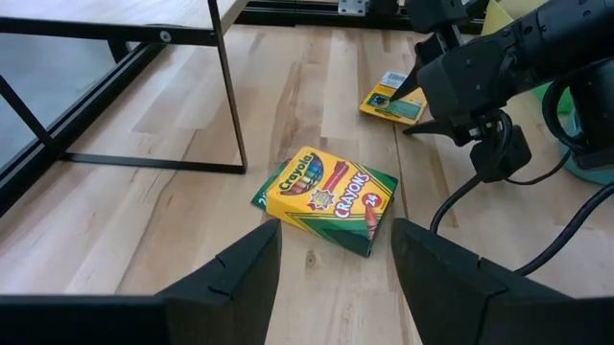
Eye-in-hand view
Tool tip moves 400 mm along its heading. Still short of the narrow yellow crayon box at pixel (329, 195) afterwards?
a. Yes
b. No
b.
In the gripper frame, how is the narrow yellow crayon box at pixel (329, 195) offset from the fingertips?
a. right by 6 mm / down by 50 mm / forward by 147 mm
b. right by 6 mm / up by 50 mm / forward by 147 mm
a.
